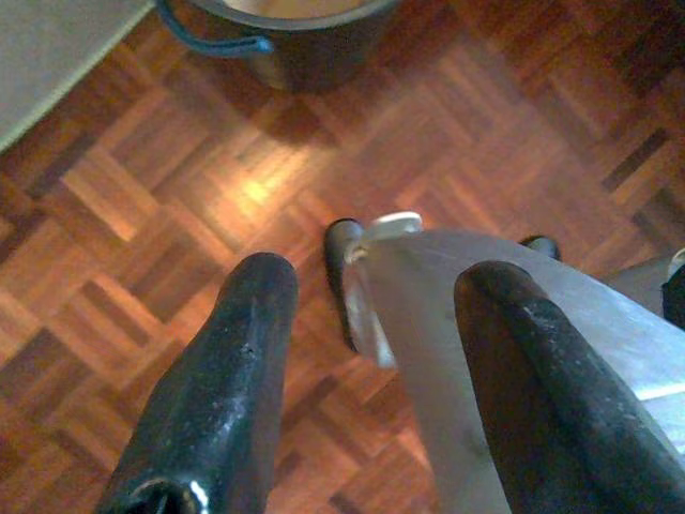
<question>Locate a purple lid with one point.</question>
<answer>No purple lid in view</answer>
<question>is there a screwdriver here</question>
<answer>No</answer>
<question>Where along the depth axis is the point at (483, 166), counting from the camera (cm)?</question>
<answer>Around 63.7 cm</answer>
